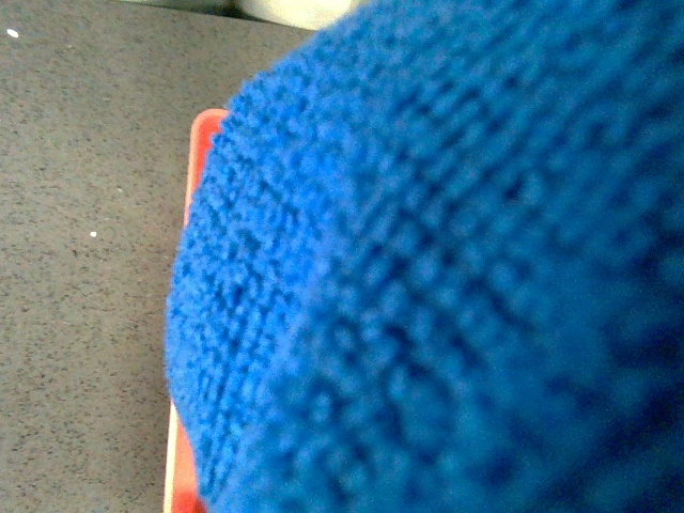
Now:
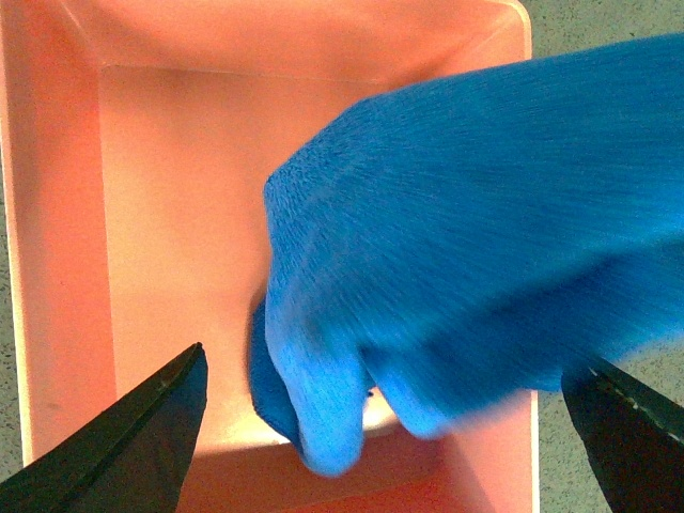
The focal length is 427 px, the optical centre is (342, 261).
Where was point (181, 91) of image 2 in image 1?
hidden
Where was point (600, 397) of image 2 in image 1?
on the gripper
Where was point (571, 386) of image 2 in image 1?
on the gripper
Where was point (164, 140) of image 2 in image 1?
hidden
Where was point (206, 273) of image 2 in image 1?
hidden
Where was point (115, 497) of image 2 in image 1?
on the gripper
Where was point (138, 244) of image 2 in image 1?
hidden
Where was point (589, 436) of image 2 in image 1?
on the gripper
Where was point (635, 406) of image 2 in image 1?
on the gripper
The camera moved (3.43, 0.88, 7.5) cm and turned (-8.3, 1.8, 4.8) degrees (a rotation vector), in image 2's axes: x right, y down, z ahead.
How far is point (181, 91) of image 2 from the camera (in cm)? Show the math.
Same point in image 1: hidden, so can't triangulate
Depth by eye ≈ 26.8 cm
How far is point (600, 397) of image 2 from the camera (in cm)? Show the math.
Same point in image 1: it moves with the camera, so can't triangulate
Depth by eye ≈ 8.6 cm
